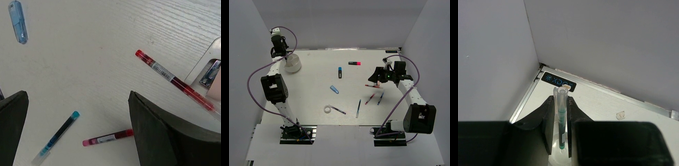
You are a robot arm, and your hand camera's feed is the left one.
Lateral offset, tool tip to the red pen located at (182, 86), in cm?

Right 12.2 centimetres

How far away from the viewer does the red pen located at (182, 86) sit, in cm?

24.0 centimetres

